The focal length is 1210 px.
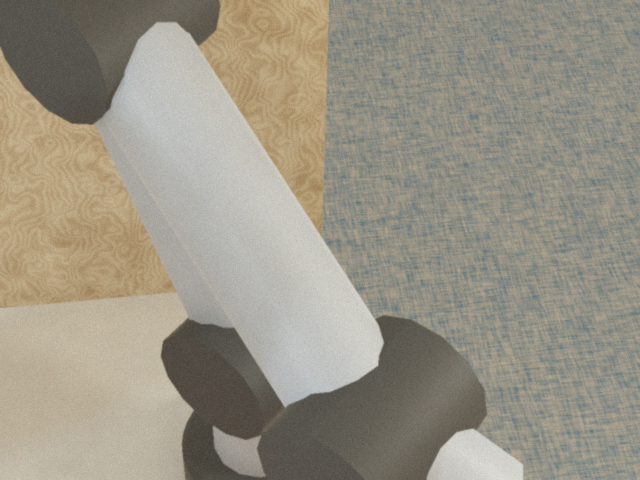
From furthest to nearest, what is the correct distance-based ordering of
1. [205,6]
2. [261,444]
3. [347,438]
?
[205,6] → [261,444] → [347,438]

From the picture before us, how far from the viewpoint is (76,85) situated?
1.967ft

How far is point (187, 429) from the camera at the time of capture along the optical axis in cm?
80.7

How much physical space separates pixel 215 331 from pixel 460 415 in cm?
16.7

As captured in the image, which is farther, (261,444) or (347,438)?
(261,444)

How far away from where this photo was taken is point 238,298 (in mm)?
584

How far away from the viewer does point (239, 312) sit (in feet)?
1.926

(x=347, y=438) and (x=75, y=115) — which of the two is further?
(x=75, y=115)

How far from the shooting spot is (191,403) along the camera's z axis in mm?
734

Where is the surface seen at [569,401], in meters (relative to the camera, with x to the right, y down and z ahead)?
(0.384, 0.248, 1.853)

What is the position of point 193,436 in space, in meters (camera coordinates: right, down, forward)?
(-0.084, 0.131, 0.802)

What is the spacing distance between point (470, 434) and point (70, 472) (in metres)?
0.342

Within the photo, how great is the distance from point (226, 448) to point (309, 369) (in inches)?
8.62

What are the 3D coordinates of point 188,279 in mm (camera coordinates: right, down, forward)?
(-74, 22, 675)

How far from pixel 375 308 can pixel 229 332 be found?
1299 millimetres

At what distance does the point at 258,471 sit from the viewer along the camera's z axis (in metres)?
0.777

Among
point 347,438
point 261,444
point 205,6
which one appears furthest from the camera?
point 205,6

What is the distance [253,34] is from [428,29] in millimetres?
1779

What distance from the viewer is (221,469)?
0.785m

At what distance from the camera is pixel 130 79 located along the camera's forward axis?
590 millimetres

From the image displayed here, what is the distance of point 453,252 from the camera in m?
2.064

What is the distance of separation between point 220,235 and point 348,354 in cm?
8.4

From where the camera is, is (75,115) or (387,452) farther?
(75,115)
